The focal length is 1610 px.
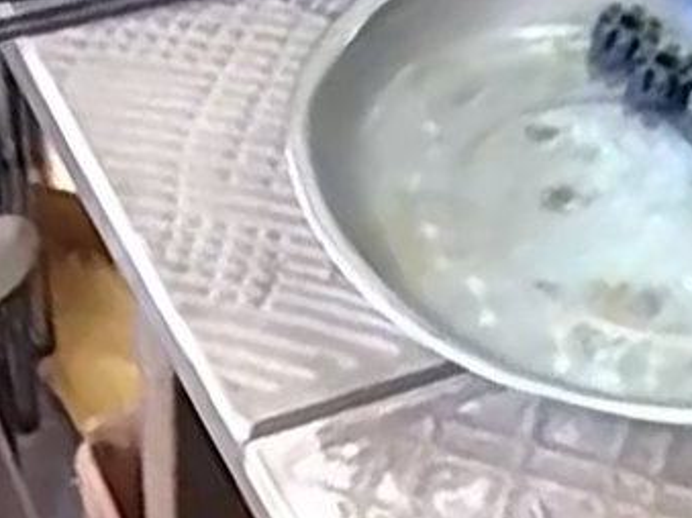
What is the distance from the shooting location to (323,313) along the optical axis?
403 mm

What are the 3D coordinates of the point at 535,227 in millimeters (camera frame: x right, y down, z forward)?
(50, -8, 432)

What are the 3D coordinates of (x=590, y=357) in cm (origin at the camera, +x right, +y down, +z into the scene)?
(6.0, 2.4, 40.1)

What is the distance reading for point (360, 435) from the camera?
14.78 inches

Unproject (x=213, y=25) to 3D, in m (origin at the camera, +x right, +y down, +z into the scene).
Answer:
(-0.041, -0.072, 0.493)

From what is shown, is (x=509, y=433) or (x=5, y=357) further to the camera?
(x=5, y=357)

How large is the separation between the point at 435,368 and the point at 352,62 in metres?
0.10

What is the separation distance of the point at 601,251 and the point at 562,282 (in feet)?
0.06

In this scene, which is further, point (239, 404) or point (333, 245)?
point (333, 245)

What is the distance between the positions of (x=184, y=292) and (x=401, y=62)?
10.4cm

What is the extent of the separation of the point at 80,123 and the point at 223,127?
41mm

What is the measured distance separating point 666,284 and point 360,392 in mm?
90

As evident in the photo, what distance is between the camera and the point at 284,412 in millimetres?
378

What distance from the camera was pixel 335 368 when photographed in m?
0.39

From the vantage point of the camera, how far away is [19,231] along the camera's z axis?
129.5cm

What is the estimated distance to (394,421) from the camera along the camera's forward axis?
379mm

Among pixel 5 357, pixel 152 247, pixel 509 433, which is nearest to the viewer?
pixel 509 433

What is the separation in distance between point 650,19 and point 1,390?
940 mm

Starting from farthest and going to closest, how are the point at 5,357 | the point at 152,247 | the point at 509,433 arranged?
the point at 5,357 > the point at 152,247 > the point at 509,433

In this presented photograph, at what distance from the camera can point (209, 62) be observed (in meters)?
0.48

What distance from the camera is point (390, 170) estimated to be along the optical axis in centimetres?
43.3

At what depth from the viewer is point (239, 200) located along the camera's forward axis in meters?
0.43

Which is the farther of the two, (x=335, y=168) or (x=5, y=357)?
(x=5, y=357)
